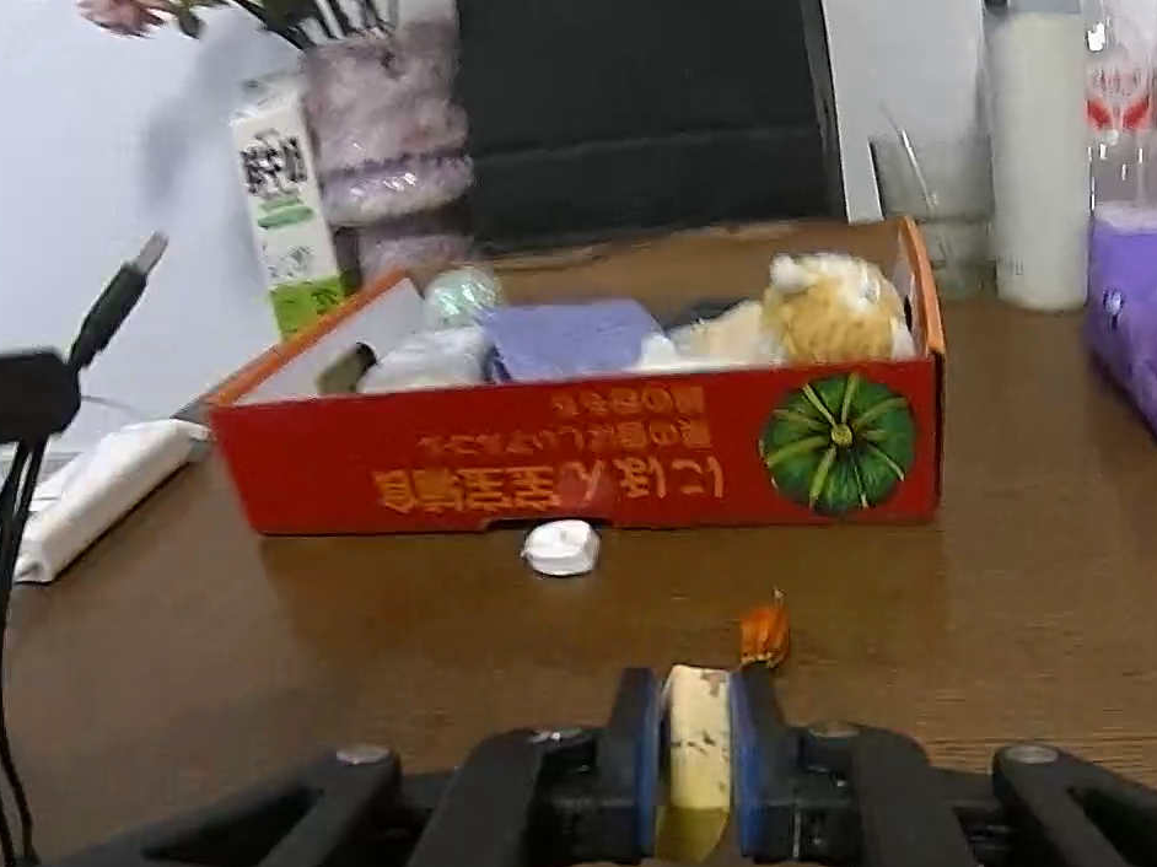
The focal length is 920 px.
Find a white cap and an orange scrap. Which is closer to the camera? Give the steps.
White cap: pixel (563, 549), depth ~ 35.2 cm
Orange scrap: pixel (765, 633), depth ~ 28.5 cm
Depths: 28.5 < 35.2
Closer: orange scrap
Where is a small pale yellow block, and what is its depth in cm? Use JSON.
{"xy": [698, 755], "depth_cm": 11.0}
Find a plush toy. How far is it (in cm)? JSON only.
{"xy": [833, 313], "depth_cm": 31.9}
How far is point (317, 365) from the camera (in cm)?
46.9
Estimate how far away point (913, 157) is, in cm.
60.0
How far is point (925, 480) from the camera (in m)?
0.34
